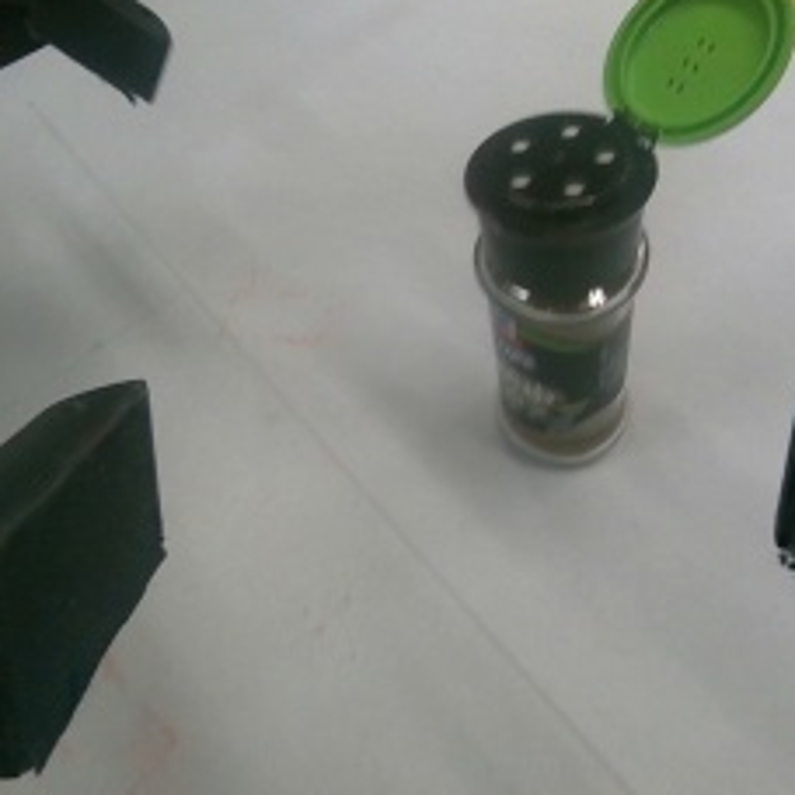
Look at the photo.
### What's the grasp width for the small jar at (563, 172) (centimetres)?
3.6 cm, roughly.

